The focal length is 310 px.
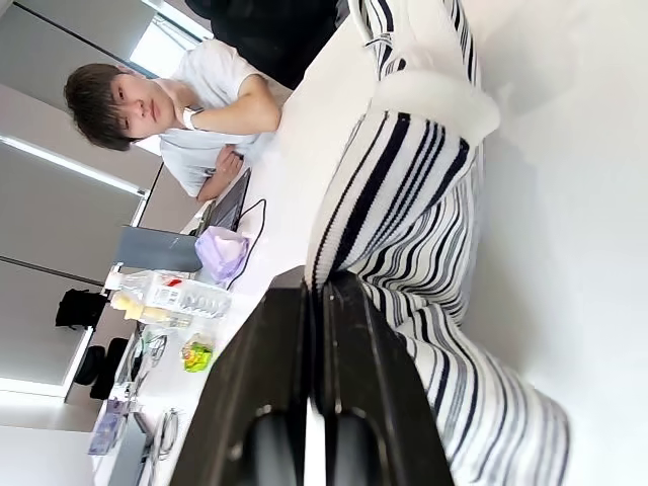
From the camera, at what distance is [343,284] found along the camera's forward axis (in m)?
0.075

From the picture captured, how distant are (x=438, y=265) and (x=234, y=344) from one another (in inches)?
5.53

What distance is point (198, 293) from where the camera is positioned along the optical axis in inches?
23.23

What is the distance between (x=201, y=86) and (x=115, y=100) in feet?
0.760

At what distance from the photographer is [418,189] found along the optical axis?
8.3 centimetres

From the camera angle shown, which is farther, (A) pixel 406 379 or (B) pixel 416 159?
(B) pixel 416 159

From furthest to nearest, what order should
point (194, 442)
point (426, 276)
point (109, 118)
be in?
point (109, 118) → point (426, 276) → point (194, 442)

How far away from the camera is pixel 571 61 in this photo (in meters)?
0.242

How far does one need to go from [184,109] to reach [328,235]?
990mm

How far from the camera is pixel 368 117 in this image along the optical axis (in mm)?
81

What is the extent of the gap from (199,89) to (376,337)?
1058 millimetres

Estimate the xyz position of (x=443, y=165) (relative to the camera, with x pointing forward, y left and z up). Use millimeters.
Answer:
(84, -32, 26)

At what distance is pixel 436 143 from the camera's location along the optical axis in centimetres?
8.0

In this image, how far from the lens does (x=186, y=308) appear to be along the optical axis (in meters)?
0.583

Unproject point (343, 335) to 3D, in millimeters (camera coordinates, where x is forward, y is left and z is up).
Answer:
(63, -4, -16)

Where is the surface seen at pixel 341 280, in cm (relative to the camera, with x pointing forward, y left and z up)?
(7.6, -0.4, -0.5)

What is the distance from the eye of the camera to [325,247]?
0.257 ft

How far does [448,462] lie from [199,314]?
61.8cm

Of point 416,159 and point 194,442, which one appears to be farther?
point 416,159

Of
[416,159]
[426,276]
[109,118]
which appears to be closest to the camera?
[416,159]

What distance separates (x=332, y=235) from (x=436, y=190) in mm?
34

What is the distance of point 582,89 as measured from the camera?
22.9cm

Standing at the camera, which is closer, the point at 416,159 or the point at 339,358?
the point at 339,358
